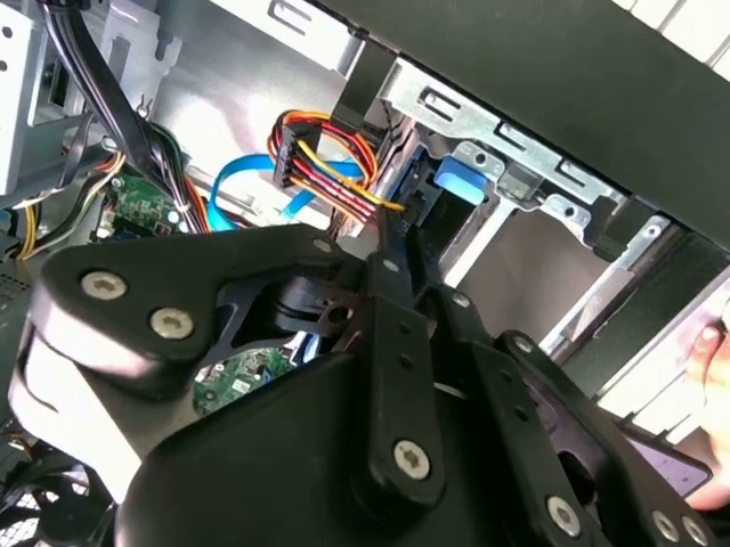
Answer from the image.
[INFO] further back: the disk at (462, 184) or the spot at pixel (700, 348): The spot at pixel (700, 348).
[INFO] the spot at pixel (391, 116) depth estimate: 10.6 in.
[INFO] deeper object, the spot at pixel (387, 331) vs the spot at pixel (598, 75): The spot at pixel (598, 75).
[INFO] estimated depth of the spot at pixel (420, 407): 3.0 in.
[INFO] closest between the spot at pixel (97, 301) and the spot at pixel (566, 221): The spot at pixel (97, 301).
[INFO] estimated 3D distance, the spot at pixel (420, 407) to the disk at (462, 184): 3.4 in.
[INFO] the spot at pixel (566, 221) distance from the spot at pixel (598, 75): 2.0 in.
